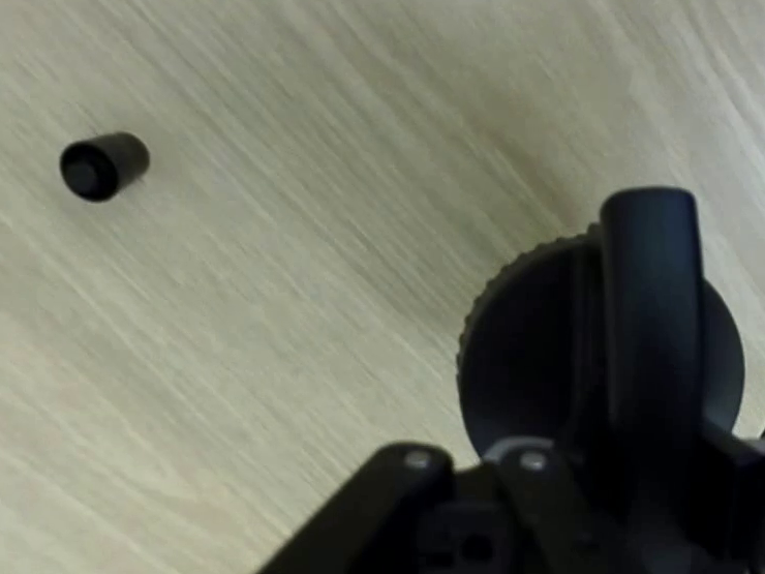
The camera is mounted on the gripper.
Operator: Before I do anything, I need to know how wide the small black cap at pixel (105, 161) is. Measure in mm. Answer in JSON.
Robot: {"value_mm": 18}
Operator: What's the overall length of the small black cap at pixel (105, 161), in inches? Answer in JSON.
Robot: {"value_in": 1.1}
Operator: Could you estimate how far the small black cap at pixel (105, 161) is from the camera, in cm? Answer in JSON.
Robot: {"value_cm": 22.5}
